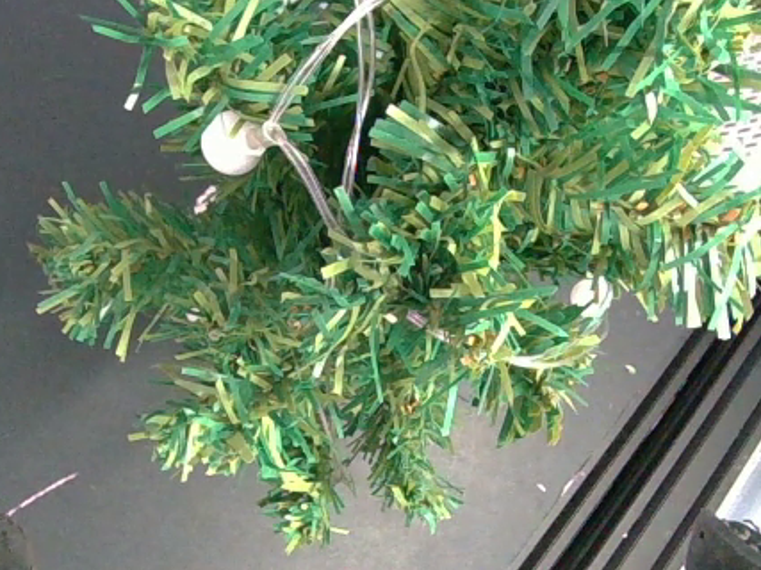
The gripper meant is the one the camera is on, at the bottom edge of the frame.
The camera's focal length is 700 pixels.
**Question:** Is the tool tip left of the tree @ x=523, y=177? True or false?
**Answer:** True

**Question:** How far should the end effector advance along its axis to be level with the tree @ x=523, y=177? Roughly is fine. Use a full sentence.
**Answer:** Counting only the direction the gripper points, the tree @ x=523, y=177 is ahead of the jaw tips by 4 inches.

**Question:** Would the jaws have to travel up or down in the wrist-cam image to be aimed directly at the tree @ x=523, y=177? Use a full sentence.
**Answer:** To be aimed dead at the tree @ x=523, y=177, I should move in my camera view up.

